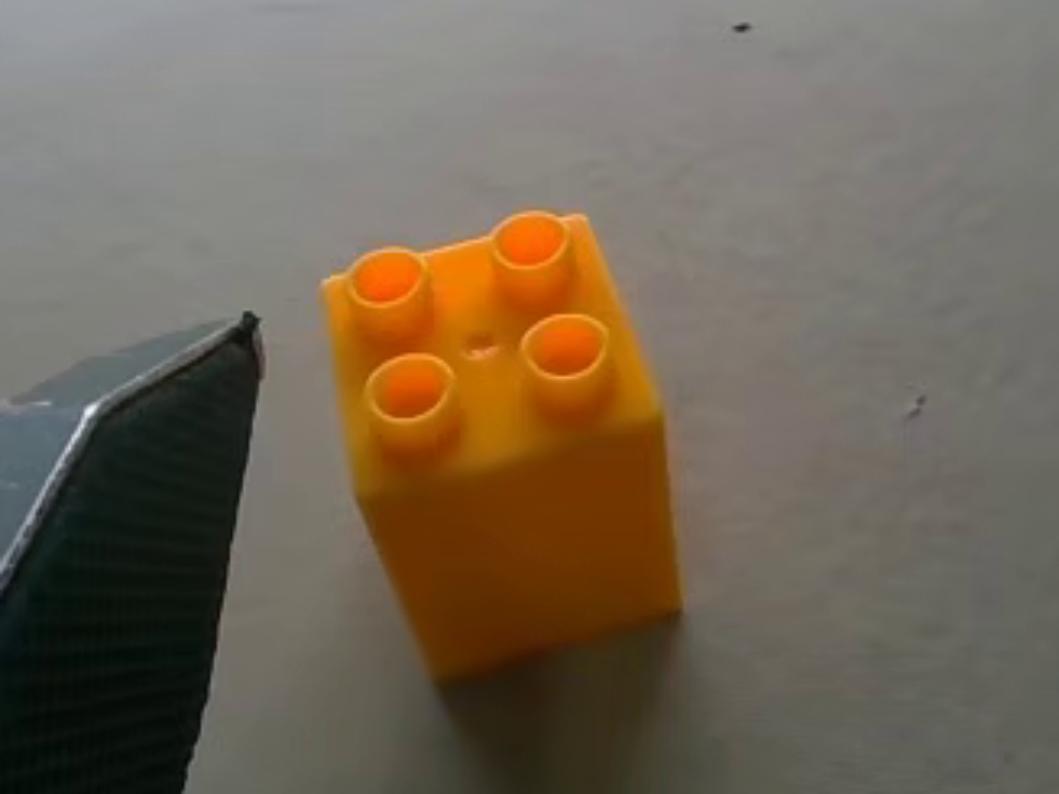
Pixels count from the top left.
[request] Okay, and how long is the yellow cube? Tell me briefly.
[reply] The estimate for the length of the yellow cube is 4.8 cm.
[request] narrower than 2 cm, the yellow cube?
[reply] no
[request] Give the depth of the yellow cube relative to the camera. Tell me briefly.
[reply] In this image, the depth of the yellow cube is roughly 12.5 cm.
